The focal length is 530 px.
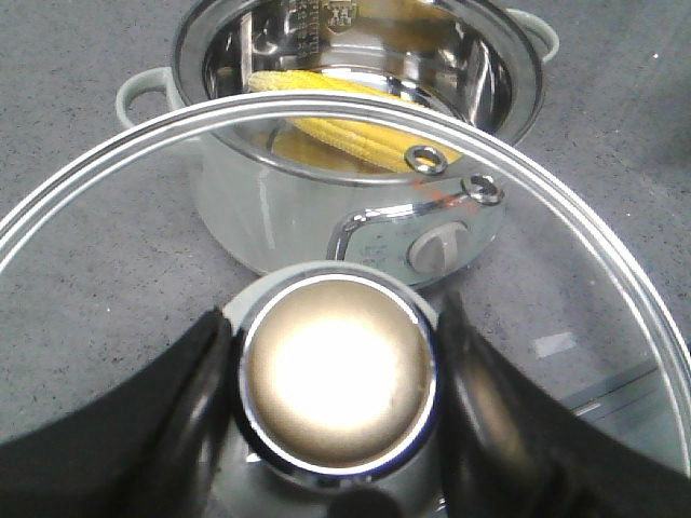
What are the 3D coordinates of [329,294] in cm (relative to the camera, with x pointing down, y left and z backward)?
(1.3, 0.4, -11.3)

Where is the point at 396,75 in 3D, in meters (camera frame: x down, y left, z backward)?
(-0.139, -0.044, -0.461)

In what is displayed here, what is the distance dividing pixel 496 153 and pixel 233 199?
17.7 centimetres

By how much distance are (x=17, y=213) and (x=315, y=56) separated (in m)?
0.341

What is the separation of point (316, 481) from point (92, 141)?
44.6 cm

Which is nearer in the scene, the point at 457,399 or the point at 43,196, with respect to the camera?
the point at 457,399

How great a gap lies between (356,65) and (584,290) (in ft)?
0.861

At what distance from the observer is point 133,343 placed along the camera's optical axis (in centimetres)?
35.4

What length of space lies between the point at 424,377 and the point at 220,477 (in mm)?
46

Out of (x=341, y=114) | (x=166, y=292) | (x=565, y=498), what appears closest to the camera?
(x=565, y=498)

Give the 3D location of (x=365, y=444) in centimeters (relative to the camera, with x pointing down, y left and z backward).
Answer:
(3.9, -0.4, -9.9)

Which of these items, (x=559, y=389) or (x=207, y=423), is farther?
(x=559, y=389)

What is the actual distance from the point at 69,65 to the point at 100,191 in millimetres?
180

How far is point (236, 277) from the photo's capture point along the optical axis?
39.1 cm

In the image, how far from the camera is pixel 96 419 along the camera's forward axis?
2.93 inches

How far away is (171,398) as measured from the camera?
0.081 meters

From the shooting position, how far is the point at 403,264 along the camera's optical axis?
31.7cm

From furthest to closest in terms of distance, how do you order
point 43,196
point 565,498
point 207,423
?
1. point 43,196
2. point 207,423
3. point 565,498

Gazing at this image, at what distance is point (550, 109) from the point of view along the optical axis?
1.747ft

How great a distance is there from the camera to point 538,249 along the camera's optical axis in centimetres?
42.5

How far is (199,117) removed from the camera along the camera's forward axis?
0.171 meters

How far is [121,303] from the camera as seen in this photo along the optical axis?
372mm

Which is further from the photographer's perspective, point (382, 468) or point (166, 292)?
point (166, 292)
